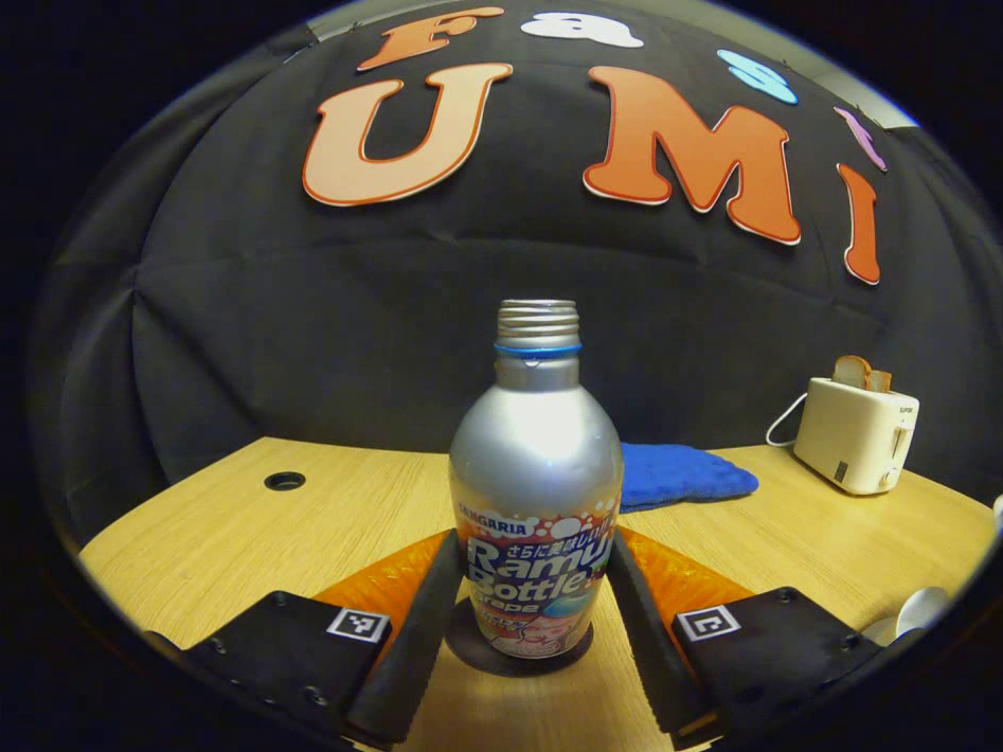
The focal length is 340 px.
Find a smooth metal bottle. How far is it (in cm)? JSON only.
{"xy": [536, 497], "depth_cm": 8.8}
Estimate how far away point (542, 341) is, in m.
0.095
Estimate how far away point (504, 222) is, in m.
0.331
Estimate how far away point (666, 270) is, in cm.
36.8
